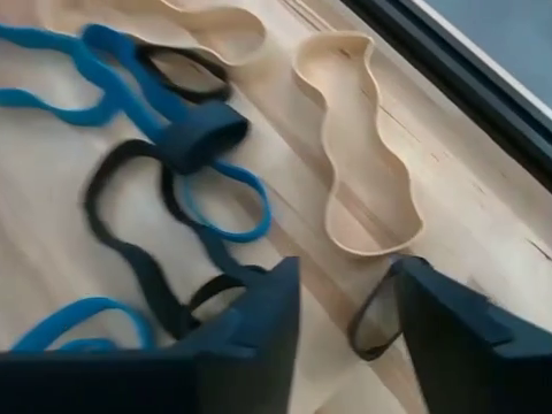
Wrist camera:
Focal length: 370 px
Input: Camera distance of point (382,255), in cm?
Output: 19.2 centimeters
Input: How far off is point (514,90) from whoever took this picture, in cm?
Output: 19.7 centimeters
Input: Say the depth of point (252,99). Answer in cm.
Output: 23.0 centimeters
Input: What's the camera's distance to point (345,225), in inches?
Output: 7.9 inches
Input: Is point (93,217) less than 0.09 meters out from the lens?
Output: Nope
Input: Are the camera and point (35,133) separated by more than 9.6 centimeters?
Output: Yep
